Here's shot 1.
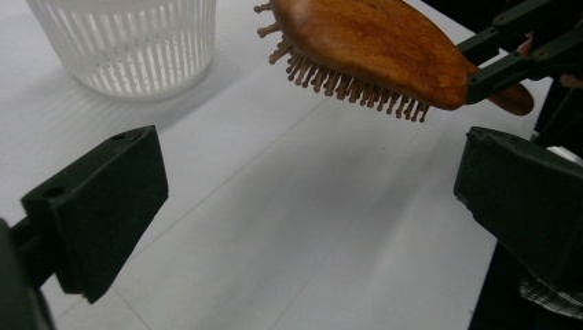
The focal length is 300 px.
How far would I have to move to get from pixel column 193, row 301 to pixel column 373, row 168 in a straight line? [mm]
180
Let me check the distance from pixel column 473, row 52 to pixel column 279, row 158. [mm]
160
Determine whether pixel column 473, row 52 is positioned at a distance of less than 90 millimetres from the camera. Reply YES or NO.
NO.
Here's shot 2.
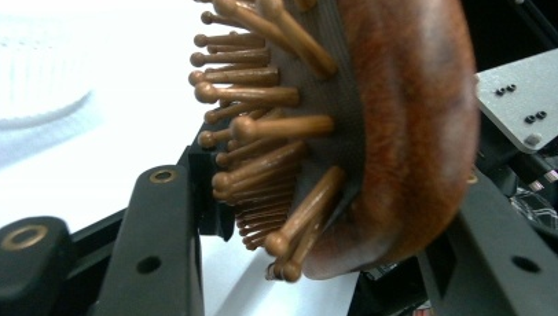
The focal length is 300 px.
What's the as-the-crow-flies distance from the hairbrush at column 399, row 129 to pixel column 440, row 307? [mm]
53
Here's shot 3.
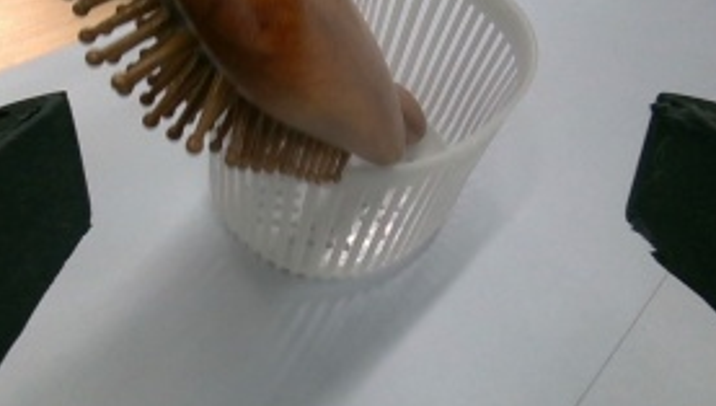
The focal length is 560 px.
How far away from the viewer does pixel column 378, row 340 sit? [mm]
241
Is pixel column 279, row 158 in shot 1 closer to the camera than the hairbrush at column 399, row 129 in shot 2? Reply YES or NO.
NO.
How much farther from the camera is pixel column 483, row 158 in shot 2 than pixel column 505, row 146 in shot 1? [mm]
126
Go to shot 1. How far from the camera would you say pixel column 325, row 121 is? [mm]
287
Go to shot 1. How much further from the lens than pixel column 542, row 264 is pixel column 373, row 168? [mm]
205
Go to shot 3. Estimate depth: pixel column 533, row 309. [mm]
267
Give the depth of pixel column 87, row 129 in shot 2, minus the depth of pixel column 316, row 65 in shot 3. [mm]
140
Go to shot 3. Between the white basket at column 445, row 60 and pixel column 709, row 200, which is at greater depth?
white basket at column 445, row 60
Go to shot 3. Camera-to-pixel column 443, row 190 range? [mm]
220
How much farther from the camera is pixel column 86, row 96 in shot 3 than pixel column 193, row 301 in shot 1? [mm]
96
